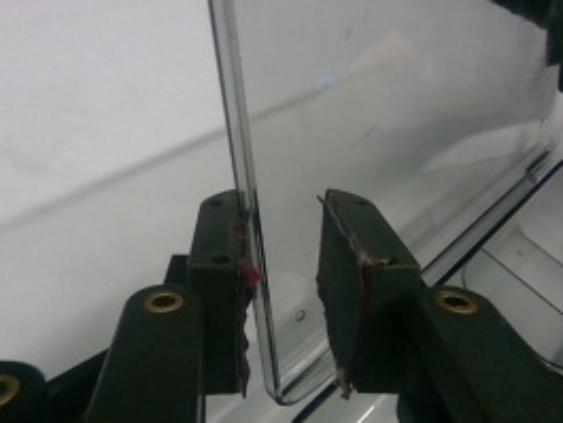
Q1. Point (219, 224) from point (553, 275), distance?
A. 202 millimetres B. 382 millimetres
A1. A. 202 millimetres

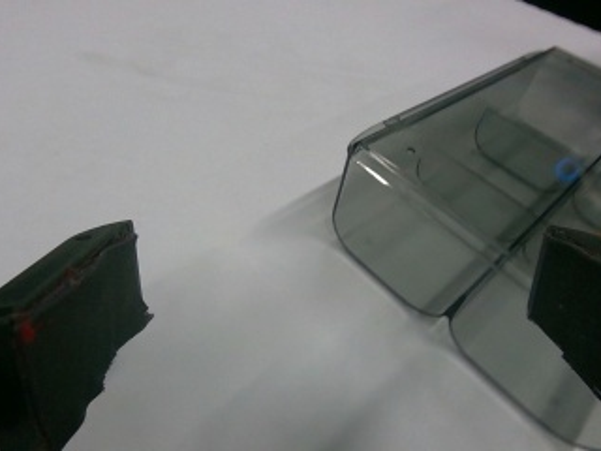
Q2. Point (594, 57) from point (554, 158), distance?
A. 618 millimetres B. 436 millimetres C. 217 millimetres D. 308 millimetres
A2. C. 217 millimetres

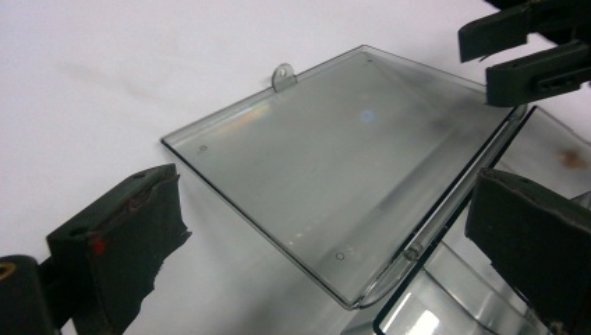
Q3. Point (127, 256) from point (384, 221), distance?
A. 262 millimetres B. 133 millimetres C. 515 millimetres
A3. B. 133 millimetres

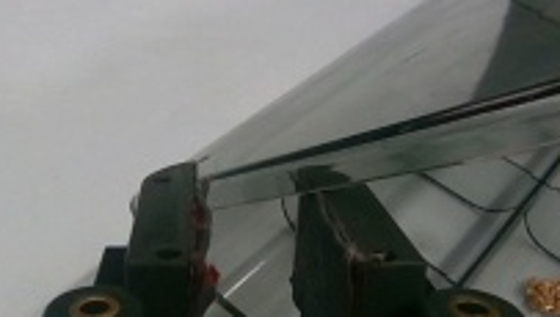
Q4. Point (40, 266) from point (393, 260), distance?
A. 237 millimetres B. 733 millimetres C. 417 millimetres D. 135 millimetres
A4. D. 135 millimetres

